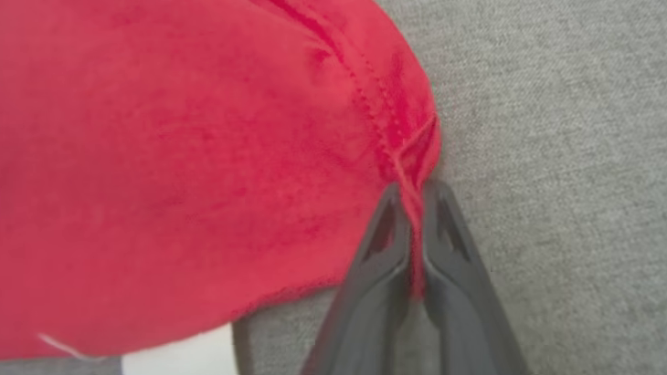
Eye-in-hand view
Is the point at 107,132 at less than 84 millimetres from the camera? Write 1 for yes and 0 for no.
0

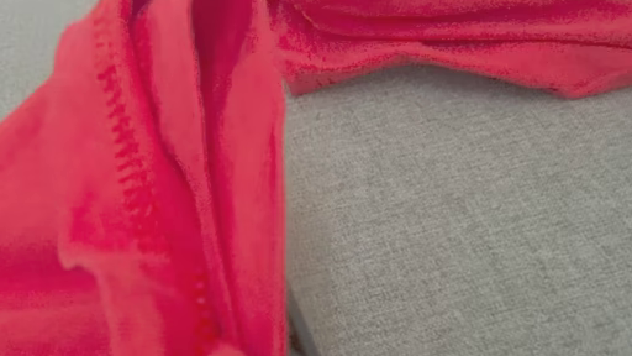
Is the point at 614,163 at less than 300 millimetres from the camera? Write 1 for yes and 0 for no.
1

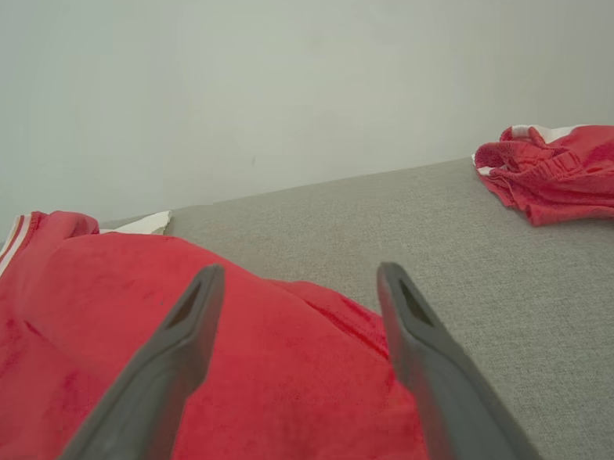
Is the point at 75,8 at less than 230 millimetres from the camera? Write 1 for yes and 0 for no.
0

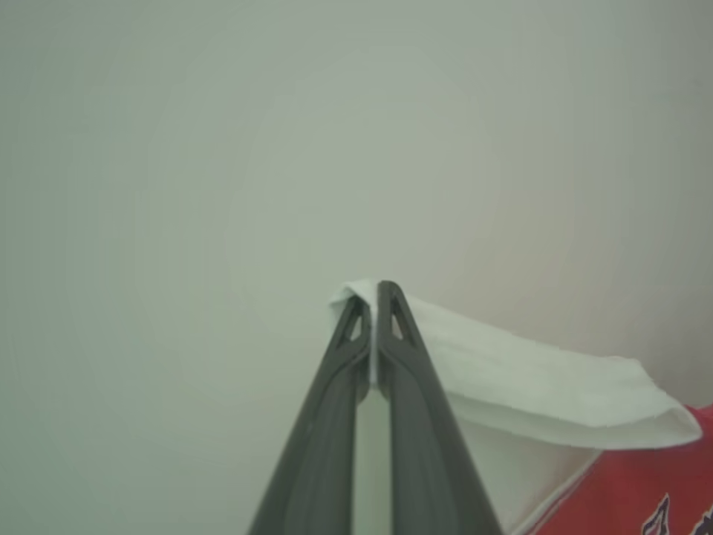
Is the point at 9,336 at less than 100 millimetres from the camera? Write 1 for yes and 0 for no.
0

